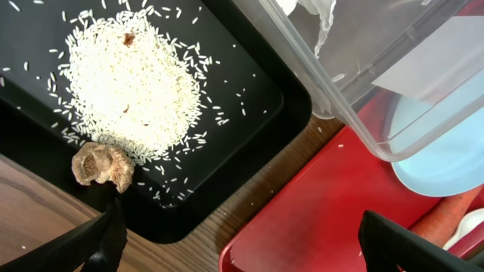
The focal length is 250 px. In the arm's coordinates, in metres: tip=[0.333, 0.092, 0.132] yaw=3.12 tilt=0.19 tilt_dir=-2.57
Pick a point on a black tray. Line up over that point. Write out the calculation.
Black tray: pixel (244, 142)
Where the gripper would land: (217, 121)
Gap right in the image ≈ 0.026 m
Gap up in the image ≈ -0.022 m
Image right, in the arm's axes = (cos(yaw), sin(yaw)) = (cos(3.12), sin(3.12)) = (-1.000, 0.022)
Image up, in the arm's axes = (-sin(yaw), cos(yaw)) = (-0.022, -1.000)
Move = gap right * image right + gap up * image up = 0.026 * (-1.000, 0.022) + (-0.022) * (-0.022, -1.000) = (-0.026, 0.023) m
Goal = tip + move = (0.333, 0.092) + (-0.026, 0.023) = (0.307, 0.115) m
Distance to move = sqrt((-0.026)^2 + 0.023^2) = 0.035 m
Lined up to begin with (within 0.02 m)? 0.035 >= 0.02, so no
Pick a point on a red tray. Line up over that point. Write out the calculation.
Red tray: pixel (298, 237)
Where the gripper would land: (217, 121)
Gap right in the image ≈ 0.095 m
Gap up in the image ≈ -0.152 m
Image right, in the arm's axes = (cos(yaw), sin(yaw)) = (cos(3.12), sin(3.12)) = (-1.000, 0.022)
Image up, in the arm's axes = (-sin(yaw), cos(yaw)) = (-0.022, -1.000)
Move = gap right * image right + gap up * image up = 0.095 * (-1.000, 0.022) + (-0.152) * (-0.022, -1.000) = (-0.092, 0.154) m
Goal = tip + move = (0.333, 0.092) + (-0.092, 0.154) = (0.241, 0.246) m
Distance to move = sqrt((-0.092)^2 + 0.154^2) = 0.179 m
Lined up to begin with (within 0.02 m)? 0.179 >= 0.02, so no
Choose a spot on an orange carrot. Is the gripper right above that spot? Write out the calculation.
Orange carrot: pixel (434, 227)
Where the gripper would land: (217, 121)
Gap right in the image ≈ 0.260 m
Gap up in the image ≈ -0.138 m
Image right, in the arm's axes = (cos(yaw), sin(yaw)) = (cos(3.12), sin(3.12)) = (-1.000, 0.022)
Image up, in the arm's axes = (-sin(yaw), cos(yaw)) = (-0.022, -1.000)
Move = gap right * image right + gap up * image up = 0.260 * (-1.000, 0.022) + (-0.138) * (-0.022, -1.000) = (-0.257, 0.144) m
Goal = tip + move = (0.333, 0.092) + (-0.257, 0.144) = (0.076, 0.236) m
Distance to move = sqrt((-0.257)^2 + 0.144^2) = 0.295 m
Lined up (within 0.02 m)? 0.295 >= 0.02, so no
